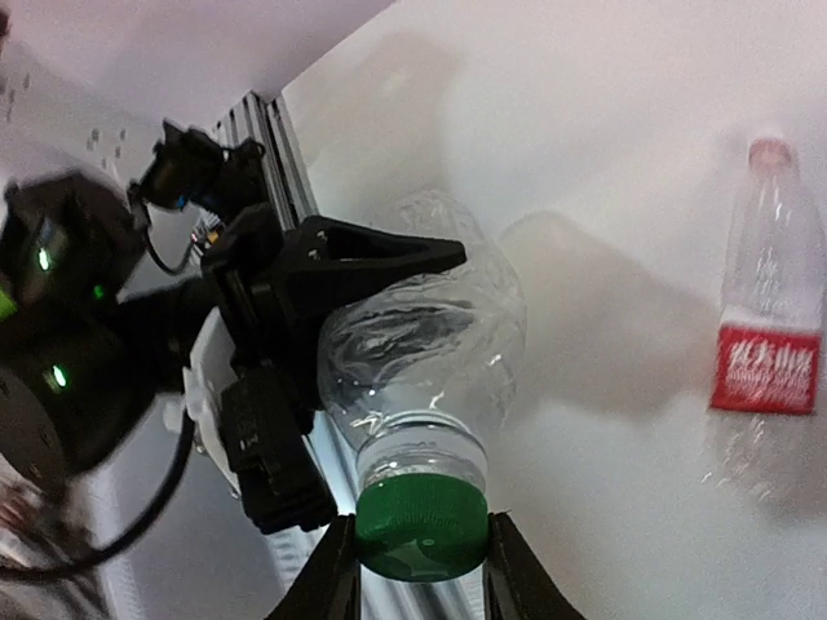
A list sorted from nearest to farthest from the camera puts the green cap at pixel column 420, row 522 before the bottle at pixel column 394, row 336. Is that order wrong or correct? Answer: Correct.
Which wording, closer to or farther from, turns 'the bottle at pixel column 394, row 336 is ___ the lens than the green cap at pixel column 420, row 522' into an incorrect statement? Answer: Closer to.
